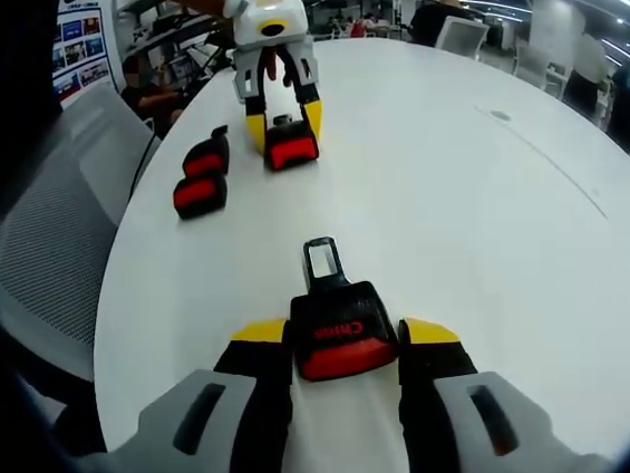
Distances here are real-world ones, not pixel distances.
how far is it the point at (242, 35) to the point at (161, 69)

2384 millimetres.

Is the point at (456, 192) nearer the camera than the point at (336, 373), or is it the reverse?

The point at (336, 373).

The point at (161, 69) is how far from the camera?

1480 millimetres.

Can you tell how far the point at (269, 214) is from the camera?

192 millimetres.

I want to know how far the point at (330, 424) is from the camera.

91 millimetres.

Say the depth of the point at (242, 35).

168 millimetres.

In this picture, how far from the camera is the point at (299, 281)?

148 millimetres.

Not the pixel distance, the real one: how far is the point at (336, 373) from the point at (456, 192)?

172 millimetres.

